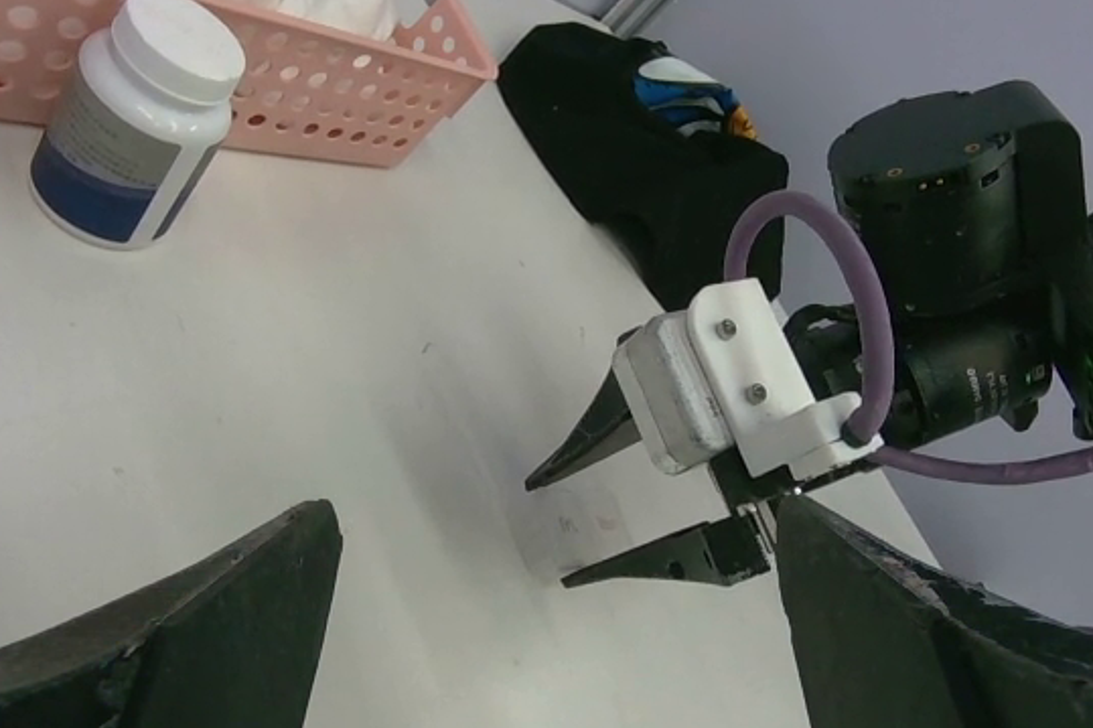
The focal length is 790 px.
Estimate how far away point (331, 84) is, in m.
0.359
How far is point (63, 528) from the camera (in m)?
0.239
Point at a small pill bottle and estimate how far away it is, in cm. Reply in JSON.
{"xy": [136, 130], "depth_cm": 25.9}
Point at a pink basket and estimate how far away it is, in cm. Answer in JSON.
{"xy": [1, 9], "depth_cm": 25.1}
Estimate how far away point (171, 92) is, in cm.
25.5
